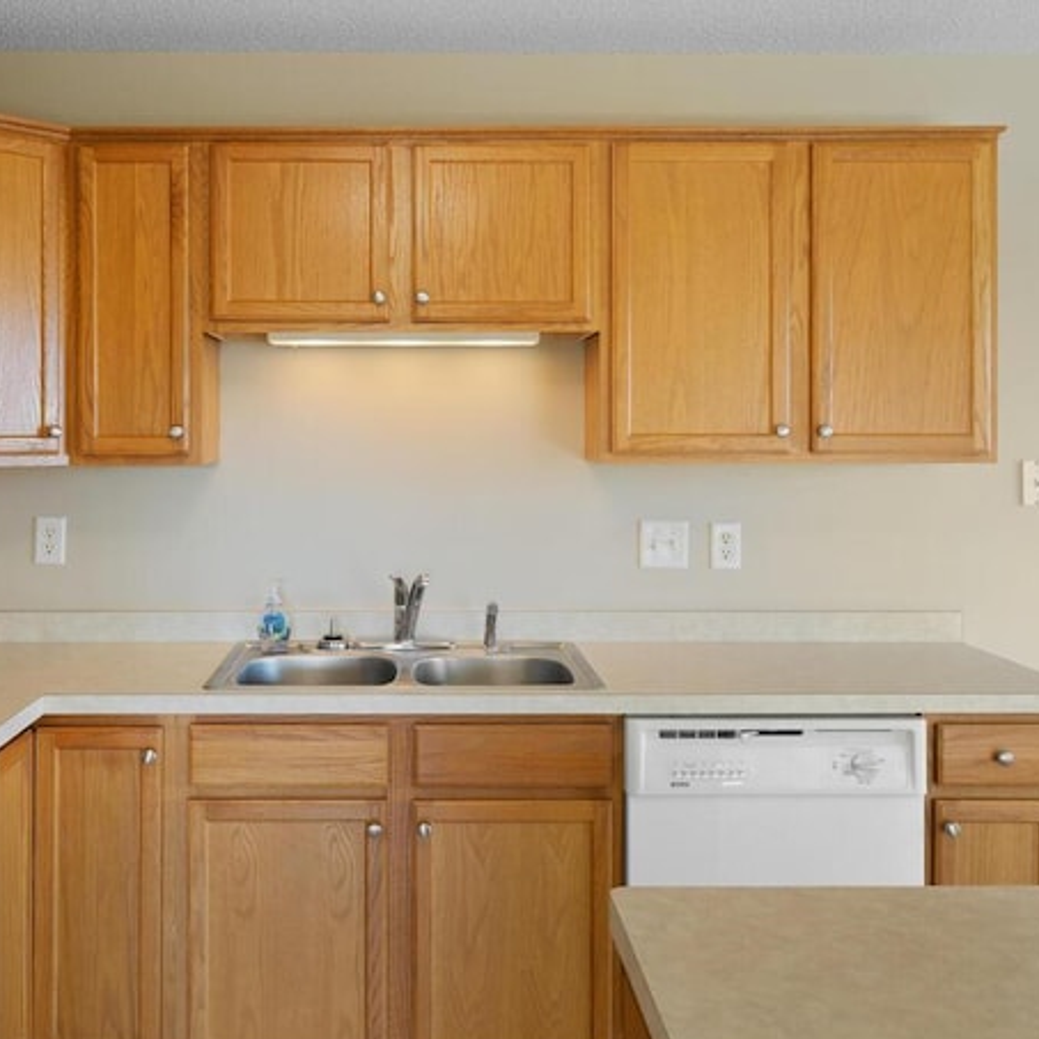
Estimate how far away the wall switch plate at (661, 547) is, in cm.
315.8
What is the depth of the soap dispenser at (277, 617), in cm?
304.9
